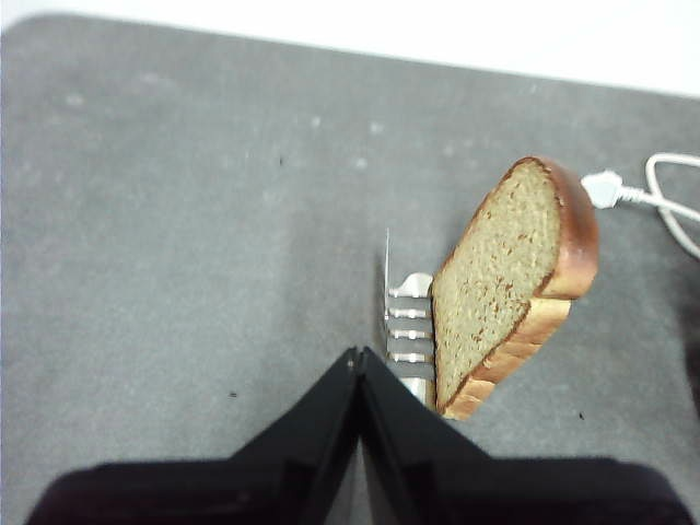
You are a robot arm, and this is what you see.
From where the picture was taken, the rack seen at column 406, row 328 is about 0.347 metres away.
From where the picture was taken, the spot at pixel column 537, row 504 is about 0.052 metres away.
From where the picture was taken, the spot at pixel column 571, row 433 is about 0.310 metres away.
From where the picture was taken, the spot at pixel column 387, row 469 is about 0.084 metres away.
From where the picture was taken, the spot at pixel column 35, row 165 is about 0.412 metres away.
